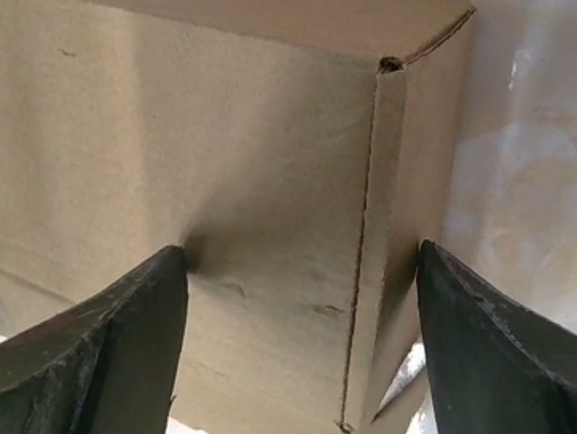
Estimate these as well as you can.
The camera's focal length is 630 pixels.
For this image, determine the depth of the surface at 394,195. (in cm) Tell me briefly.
Seen from the camera, the surface at 394,195 lies at a depth of 11.6 cm.
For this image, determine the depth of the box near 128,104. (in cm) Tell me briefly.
Seen from the camera, the box near 128,104 lies at a depth of 13.8 cm.
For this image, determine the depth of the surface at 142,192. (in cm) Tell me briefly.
Seen from the camera, the surface at 142,192 lies at a depth of 14.9 cm.
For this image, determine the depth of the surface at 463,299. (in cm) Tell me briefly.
Seen from the camera, the surface at 463,299 lies at a depth of 10.9 cm.
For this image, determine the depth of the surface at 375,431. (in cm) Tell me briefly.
Seen from the camera, the surface at 375,431 lies at a depth of 16.5 cm.
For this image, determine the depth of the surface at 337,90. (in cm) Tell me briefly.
Seen from the camera, the surface at 337,90 lies at a depth of 11.0 cm.
